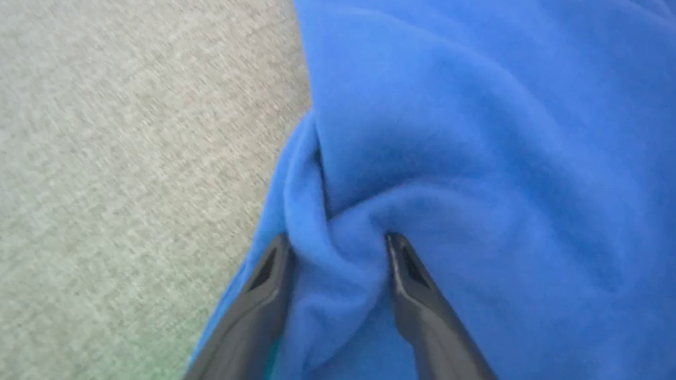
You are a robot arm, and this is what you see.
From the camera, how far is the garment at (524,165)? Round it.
Close to 11 centimeters.
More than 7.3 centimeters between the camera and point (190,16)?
Yep
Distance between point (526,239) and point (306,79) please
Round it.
Around 10 centimeters, point to point.
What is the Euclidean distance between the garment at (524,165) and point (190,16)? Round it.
They're about 15 centimeters apart.
